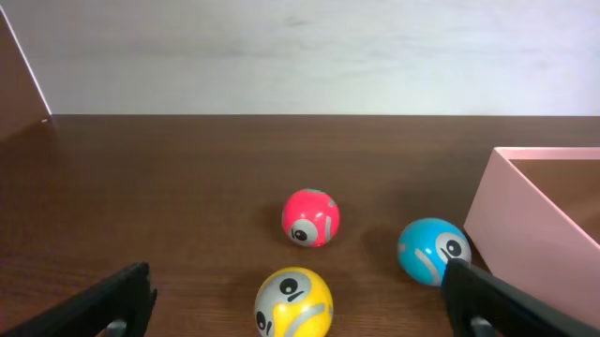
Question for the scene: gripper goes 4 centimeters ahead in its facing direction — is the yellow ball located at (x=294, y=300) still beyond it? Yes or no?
Yes
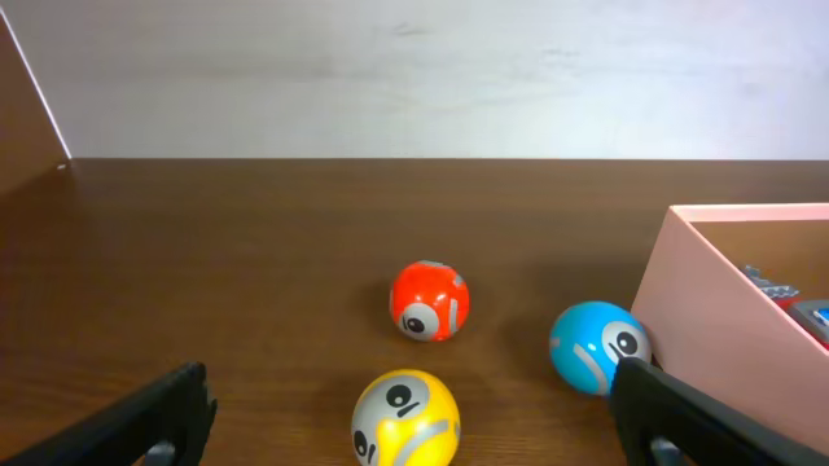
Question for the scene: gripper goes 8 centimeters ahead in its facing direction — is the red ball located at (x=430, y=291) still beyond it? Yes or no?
Yes
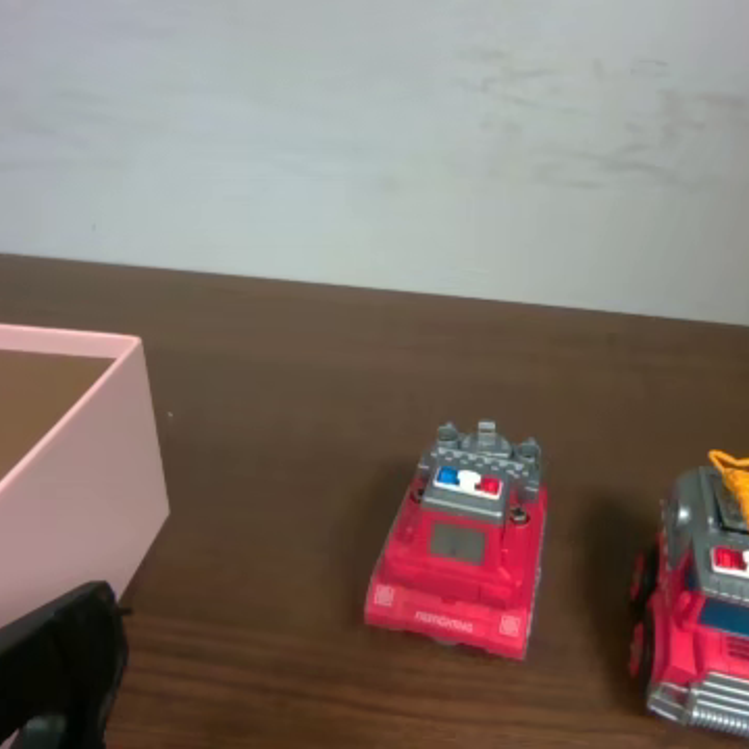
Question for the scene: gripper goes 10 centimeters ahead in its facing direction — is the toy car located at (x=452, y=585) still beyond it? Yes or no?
Yes
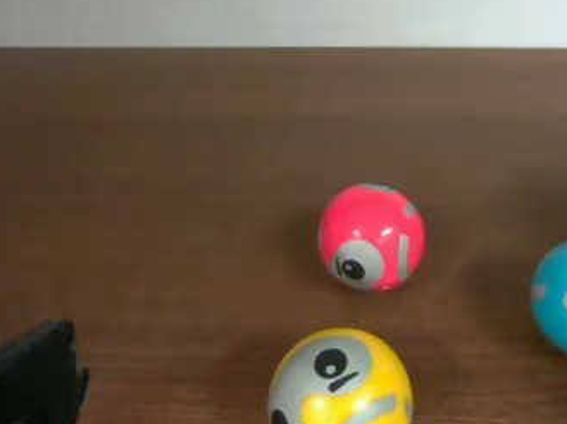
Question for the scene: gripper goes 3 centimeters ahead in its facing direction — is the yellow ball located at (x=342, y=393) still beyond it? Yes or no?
Yes
